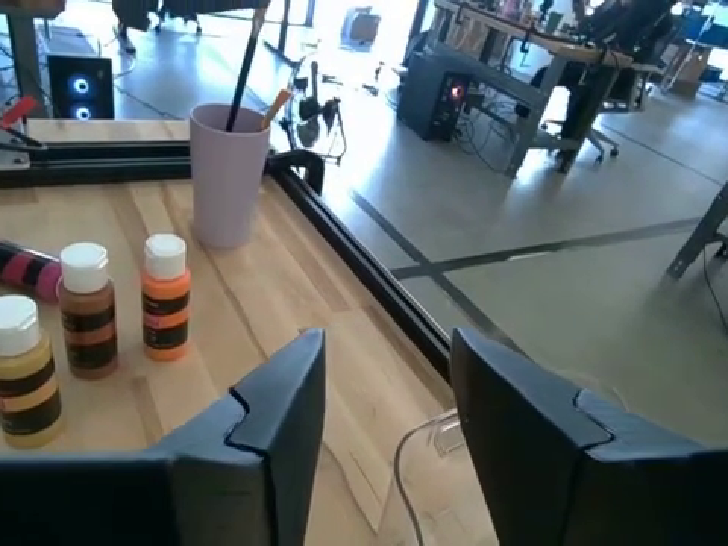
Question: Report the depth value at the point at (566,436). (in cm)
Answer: Somewhere near 6.5 centimetres.

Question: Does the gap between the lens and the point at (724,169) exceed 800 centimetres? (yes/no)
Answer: no

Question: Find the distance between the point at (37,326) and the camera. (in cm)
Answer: Looks like 26.5 centimetres.

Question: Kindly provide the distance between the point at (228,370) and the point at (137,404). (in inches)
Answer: Roughly 2.8 inches in a straight line.

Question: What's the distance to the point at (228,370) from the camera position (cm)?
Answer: The camera is 38.6 centimetres from the point at (228,370).

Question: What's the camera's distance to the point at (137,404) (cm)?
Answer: That's 34.3 centimetres.

